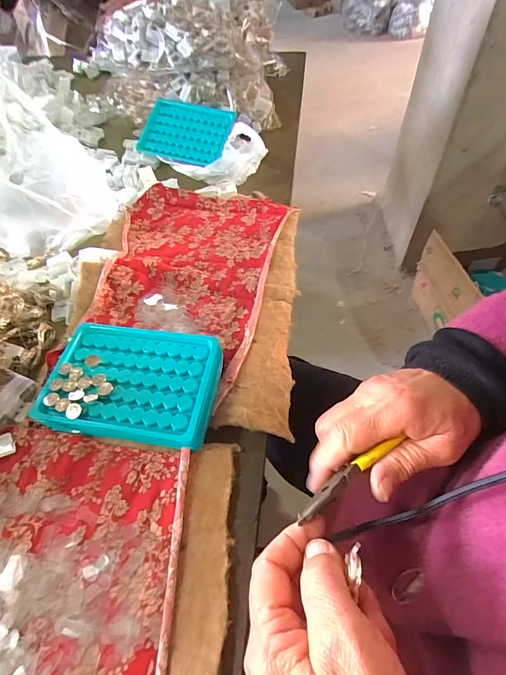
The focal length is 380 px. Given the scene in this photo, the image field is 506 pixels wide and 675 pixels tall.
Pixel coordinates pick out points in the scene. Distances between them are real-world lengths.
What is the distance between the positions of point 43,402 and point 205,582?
18.0 centimetres

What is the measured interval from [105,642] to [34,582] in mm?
64

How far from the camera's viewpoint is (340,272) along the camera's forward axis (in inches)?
54.96

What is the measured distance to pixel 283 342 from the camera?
365 millimetres

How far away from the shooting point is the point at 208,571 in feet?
0.82

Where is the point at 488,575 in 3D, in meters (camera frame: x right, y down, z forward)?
(0.134, 0.135, 0.214)

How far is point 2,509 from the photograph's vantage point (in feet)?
0.92

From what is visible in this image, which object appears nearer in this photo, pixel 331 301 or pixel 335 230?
pixel 331 301

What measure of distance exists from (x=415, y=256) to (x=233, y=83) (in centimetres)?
95.1

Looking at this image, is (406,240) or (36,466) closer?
(36,466)

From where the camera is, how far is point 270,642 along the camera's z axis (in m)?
0.18

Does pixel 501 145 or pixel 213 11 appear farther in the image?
pixel 501 145

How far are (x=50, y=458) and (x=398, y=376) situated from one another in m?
0.28

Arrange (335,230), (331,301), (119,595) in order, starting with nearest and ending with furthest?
1. (119,595)
2. (331,301)
3. (335,230)

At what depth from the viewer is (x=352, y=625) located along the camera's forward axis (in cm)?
17.2

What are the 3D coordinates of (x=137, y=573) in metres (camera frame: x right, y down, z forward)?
(-0.078, 0.158, 0.252)

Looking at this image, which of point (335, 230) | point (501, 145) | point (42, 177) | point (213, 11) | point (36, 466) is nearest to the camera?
point (36, 466)

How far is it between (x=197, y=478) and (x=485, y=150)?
3.791 feet

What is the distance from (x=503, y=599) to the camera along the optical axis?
19.9cm

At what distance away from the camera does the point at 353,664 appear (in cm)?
16.2

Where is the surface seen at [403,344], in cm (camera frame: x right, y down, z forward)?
(47.5, 2.2, 118.7)

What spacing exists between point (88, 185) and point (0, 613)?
412 millimetres

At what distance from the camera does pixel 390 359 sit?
1163 mm
